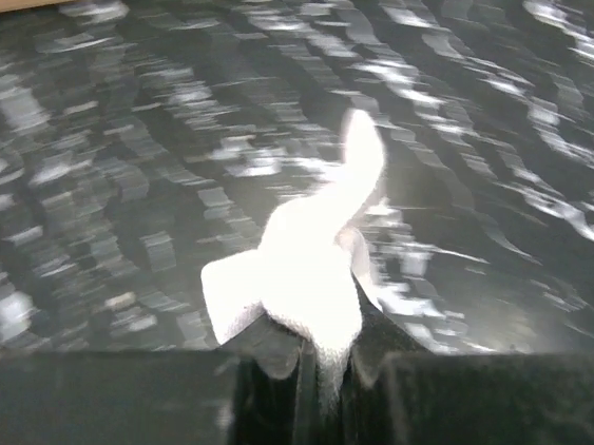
Give me the range from the camera to point (x=118, y=105). Reply in plain English.
The distance from the camera to point (x=118, y=105) is 35.7 cm.
What distance is point (x=114, y=211) from the camera at? Reply in plain English.
In this image, the depth of point (x=114, y=211) is roughly 33.1 cm.
For this image, determine the depth of point (x=384, y=110). Reply in plain English.
Looking through the camera, point (x=384, y=110) is about 35.1 cm away.
